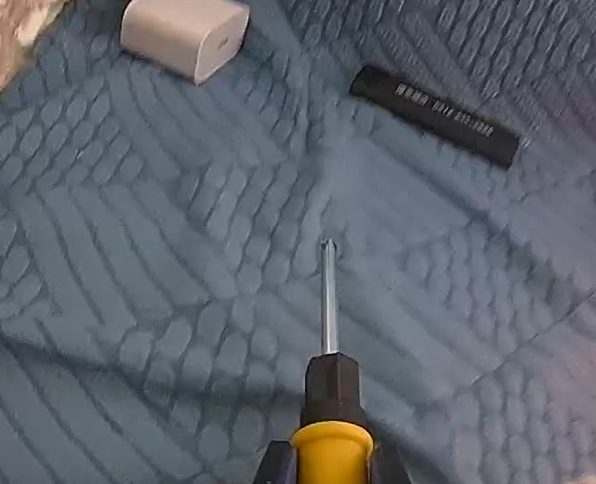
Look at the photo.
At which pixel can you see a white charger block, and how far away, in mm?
185,29, 300 mm

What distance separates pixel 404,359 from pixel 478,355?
29 mm

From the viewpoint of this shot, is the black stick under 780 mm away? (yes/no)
yes

